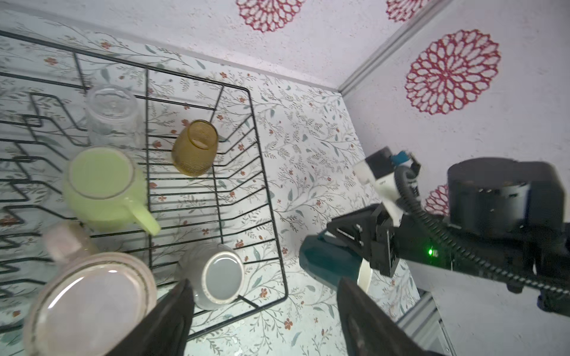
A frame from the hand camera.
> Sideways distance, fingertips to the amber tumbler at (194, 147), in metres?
0.106 metres left
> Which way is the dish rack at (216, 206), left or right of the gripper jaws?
left
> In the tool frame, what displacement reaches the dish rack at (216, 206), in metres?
0.093 metres left, then 0.129 metres down, then 0.253 metres forward
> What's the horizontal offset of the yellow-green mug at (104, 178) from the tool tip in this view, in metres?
0.164 metres left
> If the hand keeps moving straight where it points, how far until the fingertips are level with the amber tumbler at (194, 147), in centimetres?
approx. 22.5 centimetres
